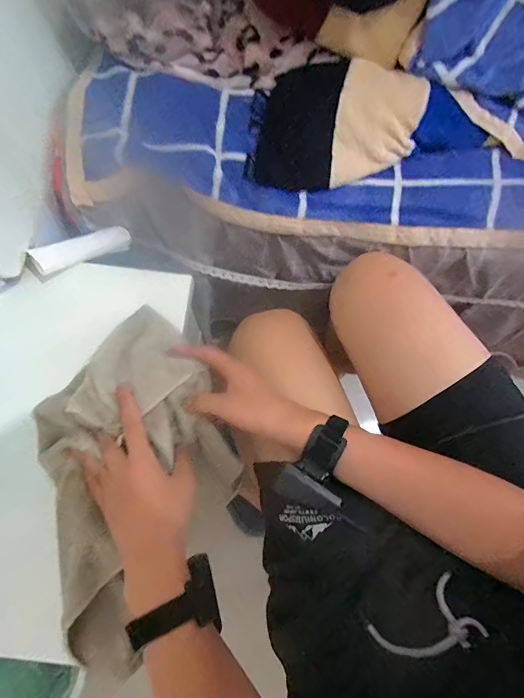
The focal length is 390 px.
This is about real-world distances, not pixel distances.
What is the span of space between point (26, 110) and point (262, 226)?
332 mm

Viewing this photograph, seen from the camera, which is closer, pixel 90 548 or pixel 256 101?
pixel 90 548

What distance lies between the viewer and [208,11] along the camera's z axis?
0.52 metres

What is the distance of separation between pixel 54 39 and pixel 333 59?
35.8cm

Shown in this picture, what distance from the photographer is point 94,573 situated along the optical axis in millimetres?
379

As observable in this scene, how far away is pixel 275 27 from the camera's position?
19.95 inches

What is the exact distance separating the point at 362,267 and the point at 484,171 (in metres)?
0.26

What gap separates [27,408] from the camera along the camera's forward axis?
19.70 inches

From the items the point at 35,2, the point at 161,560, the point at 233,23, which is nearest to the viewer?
the point at 161,560

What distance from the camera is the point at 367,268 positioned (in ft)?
1.48

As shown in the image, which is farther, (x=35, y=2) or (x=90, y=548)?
(x=35, y=2)

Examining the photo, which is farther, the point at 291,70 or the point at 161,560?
the point at 291,70

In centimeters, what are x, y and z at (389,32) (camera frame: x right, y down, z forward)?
(16.1, -40.1, 48.7)

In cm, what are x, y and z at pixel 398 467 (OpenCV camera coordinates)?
(13.4, 11.7, 37.9)

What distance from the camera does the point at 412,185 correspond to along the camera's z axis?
0.53 m

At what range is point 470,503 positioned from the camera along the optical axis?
13.88 inches

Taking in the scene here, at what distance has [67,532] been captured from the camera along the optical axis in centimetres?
39.8

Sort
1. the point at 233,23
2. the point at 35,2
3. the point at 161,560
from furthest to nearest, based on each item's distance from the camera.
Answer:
the point at 233,23 → the point at 35,2 → the point at 161,560

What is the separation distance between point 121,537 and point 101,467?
0.08 m

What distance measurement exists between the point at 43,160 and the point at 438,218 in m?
0.54

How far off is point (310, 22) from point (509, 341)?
65.2 centimetres

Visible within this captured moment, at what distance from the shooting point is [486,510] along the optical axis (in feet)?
1.14

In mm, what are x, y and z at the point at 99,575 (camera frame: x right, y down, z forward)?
(-159, 223, 378)
